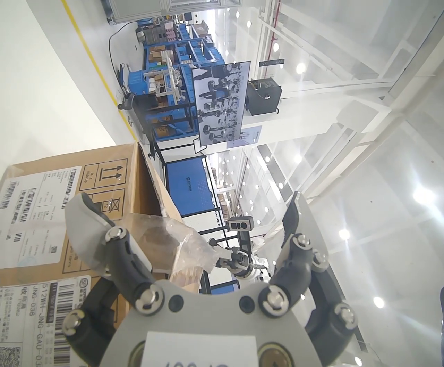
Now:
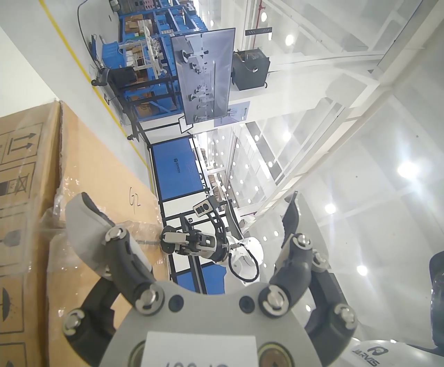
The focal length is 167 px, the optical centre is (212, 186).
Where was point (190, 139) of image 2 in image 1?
[203, 159]
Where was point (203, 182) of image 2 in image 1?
[213, 201]
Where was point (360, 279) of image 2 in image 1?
[376, 312]
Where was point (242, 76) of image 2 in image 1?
[256, 103]
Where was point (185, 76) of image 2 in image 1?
[202, 103]
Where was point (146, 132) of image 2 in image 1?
[162, 152]
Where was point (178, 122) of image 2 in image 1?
[193, 143]
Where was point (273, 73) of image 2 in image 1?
[285, 99]
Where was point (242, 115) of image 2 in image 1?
[254, 138]
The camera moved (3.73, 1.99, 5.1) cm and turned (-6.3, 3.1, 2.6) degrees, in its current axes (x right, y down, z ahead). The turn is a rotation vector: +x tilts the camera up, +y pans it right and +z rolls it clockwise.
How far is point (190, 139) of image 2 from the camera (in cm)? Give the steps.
Match in image 1: (203, 159)
Lens distortion: small
With the camera's turn undone = (203, 159) rotated by (6.3, -3.1, -2.6) degrees = (192, 140)
Disparity in x = 192 − 190 = 2 px, too small to triangulate
Depth ≈ 403.9 cm
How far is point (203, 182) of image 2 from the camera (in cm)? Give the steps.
Match in image 1: (213, 201)
Lens distortion: small
With the camera's turn undone = (213, 201) rotated by (6.3, -3.1, -2.6) degrees = (204, 183)
Disparity in x = 204 − 203 = 1 px, too small to triangulate
Depth ≈ 361.5 cm
